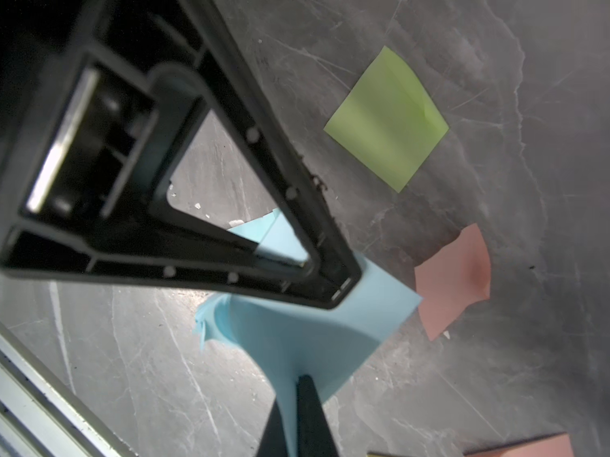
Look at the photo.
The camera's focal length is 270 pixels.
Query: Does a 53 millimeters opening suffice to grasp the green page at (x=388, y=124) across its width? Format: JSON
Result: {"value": false}
